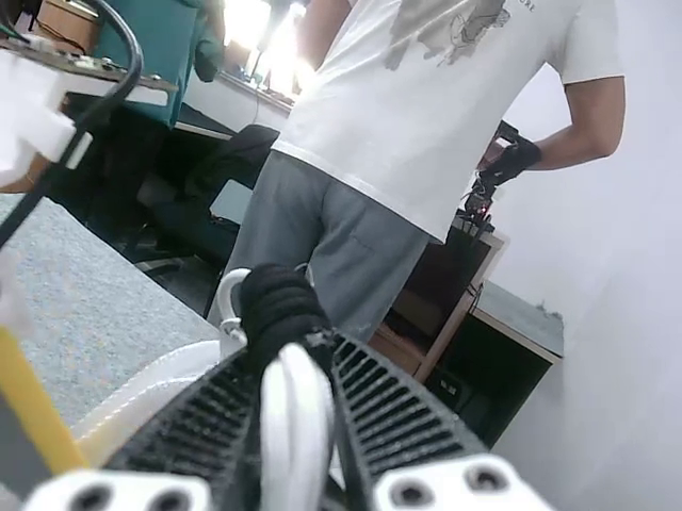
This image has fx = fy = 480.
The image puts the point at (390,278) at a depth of eighty-four centimetres.
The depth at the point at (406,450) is nine centimetres.
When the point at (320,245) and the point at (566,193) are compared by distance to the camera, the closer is the point at (320,245).
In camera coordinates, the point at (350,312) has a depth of eighty-five centimetres.
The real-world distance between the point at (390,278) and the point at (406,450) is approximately seventy-five centimetres.
